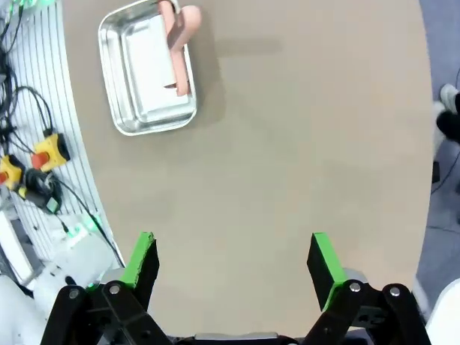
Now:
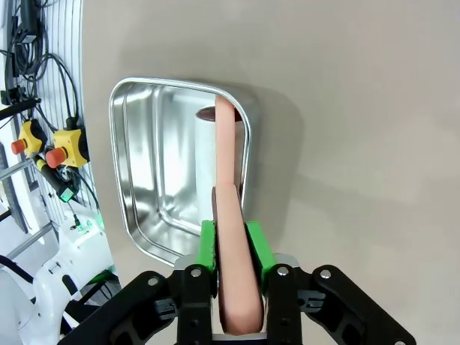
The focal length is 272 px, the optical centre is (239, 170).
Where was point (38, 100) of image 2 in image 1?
[14, 127]
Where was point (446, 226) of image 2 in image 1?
[321, 37]
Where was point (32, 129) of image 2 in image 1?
[10, 161]
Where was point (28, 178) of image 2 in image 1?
[12, 220]
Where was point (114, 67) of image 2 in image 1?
[91, 37]
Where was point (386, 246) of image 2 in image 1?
[290, 66]
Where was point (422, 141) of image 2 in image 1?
out of view
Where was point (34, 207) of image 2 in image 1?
[22, 249]
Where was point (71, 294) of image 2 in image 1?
hidden
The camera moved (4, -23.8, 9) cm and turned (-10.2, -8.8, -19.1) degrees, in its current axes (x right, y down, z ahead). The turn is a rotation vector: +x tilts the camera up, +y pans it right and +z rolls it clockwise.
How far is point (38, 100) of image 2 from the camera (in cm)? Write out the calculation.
In image 1: (14, 127)
Lens distortion: too large to triangulate
Estimated depth ≈ 51.7 cm
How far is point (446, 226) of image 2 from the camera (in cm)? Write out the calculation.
In image 1: (321, 37)
Lens distortion: too large to triangulate
Estimated depth ≈ 19.4 cm
